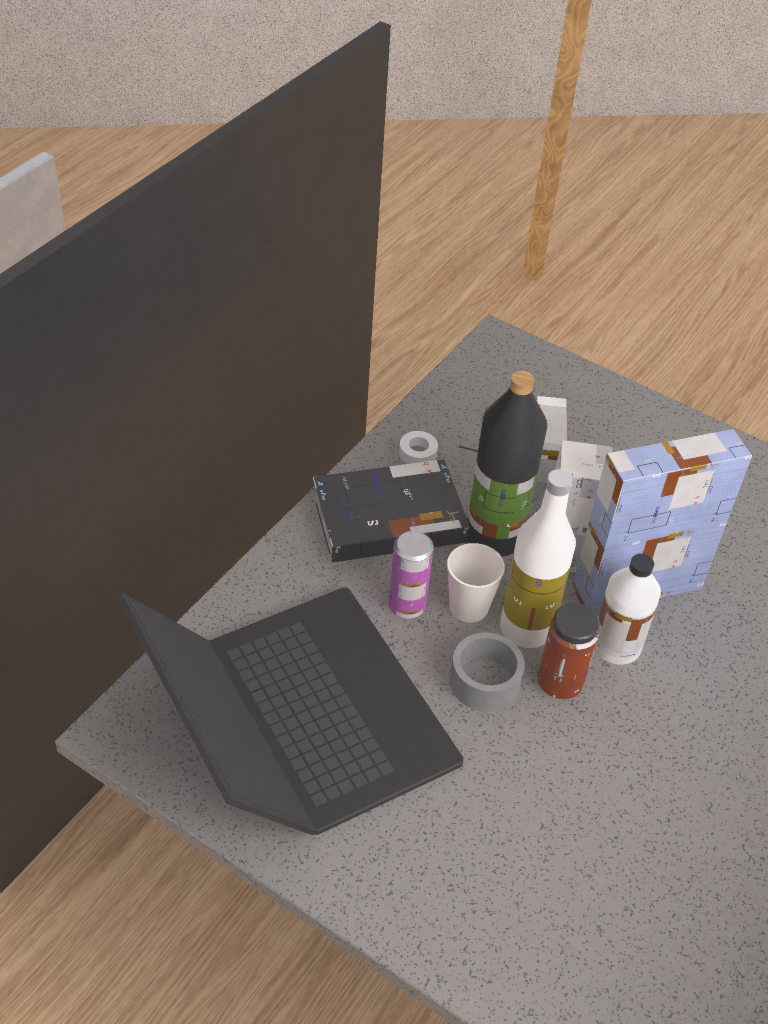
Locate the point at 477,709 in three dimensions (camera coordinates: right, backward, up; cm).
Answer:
(12.4, -170.9, -26.2)

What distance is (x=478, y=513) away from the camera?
1.846 metres

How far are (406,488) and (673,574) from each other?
409 millimetres

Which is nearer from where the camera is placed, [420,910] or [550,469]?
[420,910]

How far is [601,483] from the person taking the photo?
169.2 cm

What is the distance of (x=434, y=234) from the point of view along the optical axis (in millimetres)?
3620

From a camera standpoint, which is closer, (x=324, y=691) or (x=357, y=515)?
(x=324, y=691)

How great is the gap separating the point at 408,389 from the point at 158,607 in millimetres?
1129

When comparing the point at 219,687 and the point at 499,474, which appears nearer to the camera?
the point at 219,687

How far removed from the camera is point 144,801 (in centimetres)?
159.6

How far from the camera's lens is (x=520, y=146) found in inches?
155.41

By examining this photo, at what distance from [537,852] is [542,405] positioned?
28.11 inches

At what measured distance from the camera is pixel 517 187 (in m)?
3.798

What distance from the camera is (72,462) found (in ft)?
6.028

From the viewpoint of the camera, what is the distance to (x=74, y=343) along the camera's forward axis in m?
1.715

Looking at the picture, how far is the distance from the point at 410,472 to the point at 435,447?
0.276ft

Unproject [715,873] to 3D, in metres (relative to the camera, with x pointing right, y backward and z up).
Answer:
(0.404, -1.571, -0.440)
